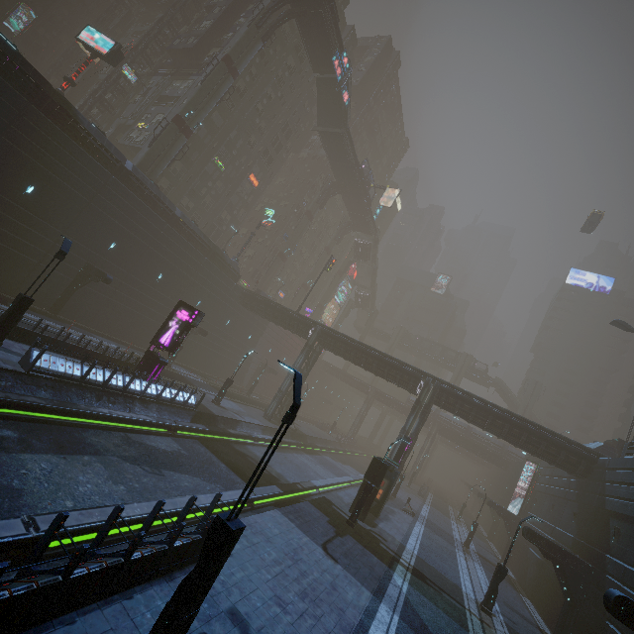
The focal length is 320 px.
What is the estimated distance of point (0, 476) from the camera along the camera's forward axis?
903 cm

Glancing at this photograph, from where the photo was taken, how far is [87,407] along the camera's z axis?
566 inches

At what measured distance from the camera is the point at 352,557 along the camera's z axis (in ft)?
46.6

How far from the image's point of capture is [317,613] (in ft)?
30.5

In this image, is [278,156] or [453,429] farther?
[453,429]

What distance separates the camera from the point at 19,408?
12.0 metres

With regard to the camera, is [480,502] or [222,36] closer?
[222,36]

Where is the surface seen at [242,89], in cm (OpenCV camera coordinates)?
(-1045, -3178, 4431)

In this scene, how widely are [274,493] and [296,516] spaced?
2620mm

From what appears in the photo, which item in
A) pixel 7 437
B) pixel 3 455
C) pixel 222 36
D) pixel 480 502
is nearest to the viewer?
pixel 3 455

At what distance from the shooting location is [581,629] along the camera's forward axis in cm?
1755

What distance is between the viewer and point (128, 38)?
55406 millimetres

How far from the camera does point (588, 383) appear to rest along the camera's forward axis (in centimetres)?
7525

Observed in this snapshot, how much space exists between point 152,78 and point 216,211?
1968cm

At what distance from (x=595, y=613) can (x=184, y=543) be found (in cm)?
2233

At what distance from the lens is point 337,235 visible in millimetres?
64688

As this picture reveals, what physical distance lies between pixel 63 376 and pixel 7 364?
2088mm

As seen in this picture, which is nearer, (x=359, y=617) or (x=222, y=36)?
(x=359, y=617)

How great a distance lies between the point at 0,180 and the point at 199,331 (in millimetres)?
19571

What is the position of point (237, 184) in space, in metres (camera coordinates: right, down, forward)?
(-12.04, -19.97, 47.88)

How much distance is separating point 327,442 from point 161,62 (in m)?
60.6

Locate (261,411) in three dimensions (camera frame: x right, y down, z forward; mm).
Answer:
(-6726, 11369, 38094)

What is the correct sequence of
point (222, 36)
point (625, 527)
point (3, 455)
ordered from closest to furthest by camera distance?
point (3, 455) → point (625, 527) → point (222, 36)
